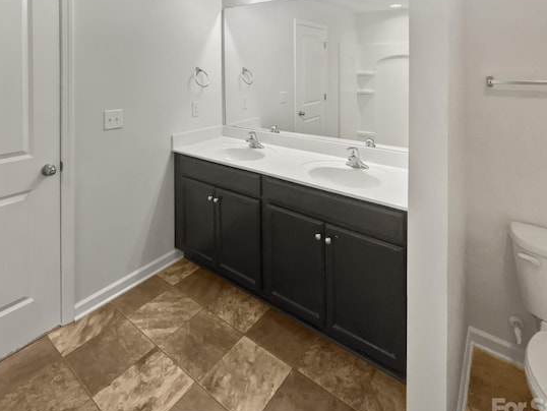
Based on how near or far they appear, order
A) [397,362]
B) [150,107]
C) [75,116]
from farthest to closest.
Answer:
[150,107]
[75,116]
[397,362]

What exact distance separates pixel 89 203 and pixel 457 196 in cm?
190

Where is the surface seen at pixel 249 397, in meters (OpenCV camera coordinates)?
(-0.11, 0.85, 1.56)

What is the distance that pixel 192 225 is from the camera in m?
2.50

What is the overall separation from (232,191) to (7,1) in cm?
136

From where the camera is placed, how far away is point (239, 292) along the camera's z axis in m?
2.34

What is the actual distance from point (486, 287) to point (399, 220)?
0.69 metres

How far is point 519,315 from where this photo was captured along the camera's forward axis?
5.52 ft

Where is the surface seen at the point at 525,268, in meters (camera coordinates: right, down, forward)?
(1.02, 0.25, 1.44)

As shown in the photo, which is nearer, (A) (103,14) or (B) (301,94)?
(A) (103,14)

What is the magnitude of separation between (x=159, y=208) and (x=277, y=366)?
1.38 m

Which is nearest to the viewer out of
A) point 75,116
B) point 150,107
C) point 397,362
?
point 397,362

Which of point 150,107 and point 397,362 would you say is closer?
point 397,362

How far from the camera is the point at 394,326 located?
1551 millimetres

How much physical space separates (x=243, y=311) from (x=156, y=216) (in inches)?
36.7

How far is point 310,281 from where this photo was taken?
72.9 inches

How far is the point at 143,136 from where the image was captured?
7.57ft

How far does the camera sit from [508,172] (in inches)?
62.2

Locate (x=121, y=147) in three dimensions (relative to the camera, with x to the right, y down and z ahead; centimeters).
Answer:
(-93, -36, 219)

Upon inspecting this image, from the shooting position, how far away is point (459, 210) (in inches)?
55.5

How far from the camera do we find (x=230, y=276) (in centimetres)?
230

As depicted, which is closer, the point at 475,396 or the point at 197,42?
the point at 475,396

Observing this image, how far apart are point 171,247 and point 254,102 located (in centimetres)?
126
